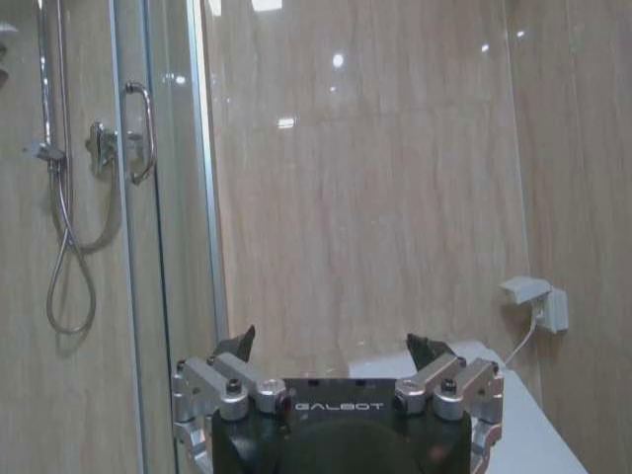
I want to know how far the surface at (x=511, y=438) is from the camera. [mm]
Close to 697 mm.
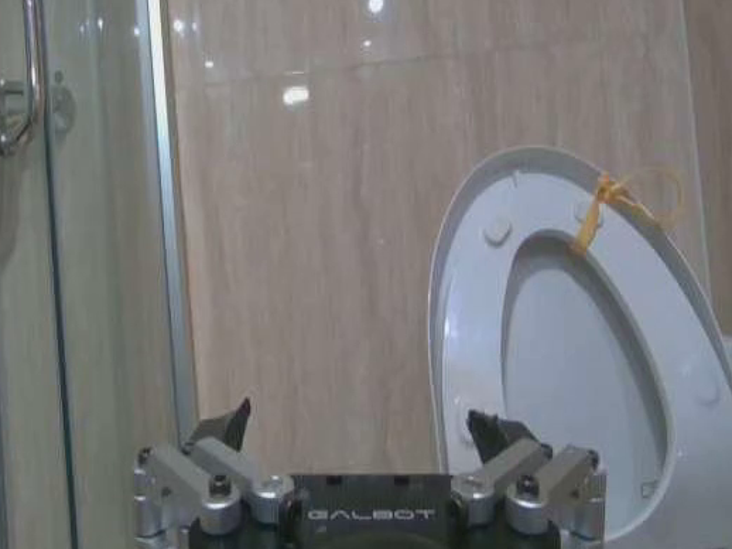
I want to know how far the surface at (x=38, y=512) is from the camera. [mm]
Close to 433 mm.
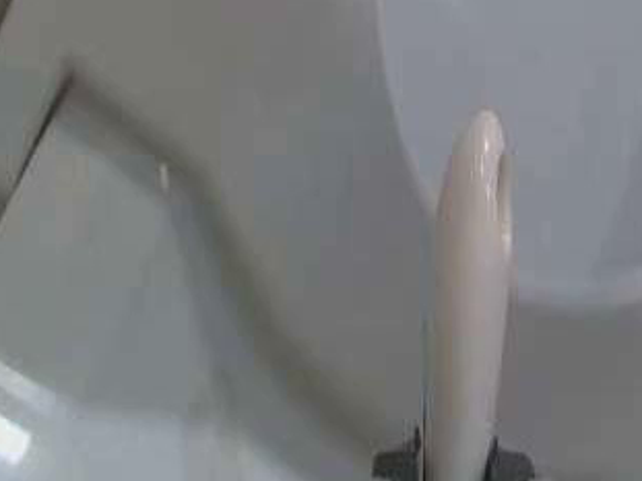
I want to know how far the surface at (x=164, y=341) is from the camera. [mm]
Close to 258 mm.
